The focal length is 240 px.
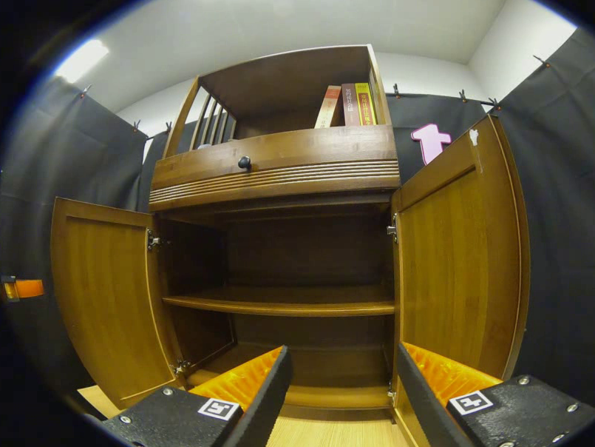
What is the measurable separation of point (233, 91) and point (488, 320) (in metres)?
1.030

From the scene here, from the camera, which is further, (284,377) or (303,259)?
(303,259)

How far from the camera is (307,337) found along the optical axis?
838 millimetres

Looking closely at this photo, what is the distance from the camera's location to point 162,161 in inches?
20.59

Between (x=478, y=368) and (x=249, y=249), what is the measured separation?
2.777ft

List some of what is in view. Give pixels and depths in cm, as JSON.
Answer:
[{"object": "brown wooden shoe cabinet", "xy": [273, 179], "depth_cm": 44.0}]

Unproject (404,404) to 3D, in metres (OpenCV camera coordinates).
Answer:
(0.197, 0.415, 0.304)

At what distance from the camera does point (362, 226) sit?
80.9 cm

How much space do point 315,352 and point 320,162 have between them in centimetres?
78.1

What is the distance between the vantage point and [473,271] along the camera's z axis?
154 millimetres

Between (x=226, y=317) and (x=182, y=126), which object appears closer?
(x=182, y=126)

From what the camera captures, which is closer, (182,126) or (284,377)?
(284,377)

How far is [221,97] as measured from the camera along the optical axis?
0.811 m

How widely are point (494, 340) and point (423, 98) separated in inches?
55.24

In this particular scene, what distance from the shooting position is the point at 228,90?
2.529 feet

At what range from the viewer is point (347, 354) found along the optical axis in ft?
2.425

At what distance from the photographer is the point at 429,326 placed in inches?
9.44

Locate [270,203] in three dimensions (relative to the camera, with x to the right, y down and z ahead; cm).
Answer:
(-5.2, -4.3, 45.3)
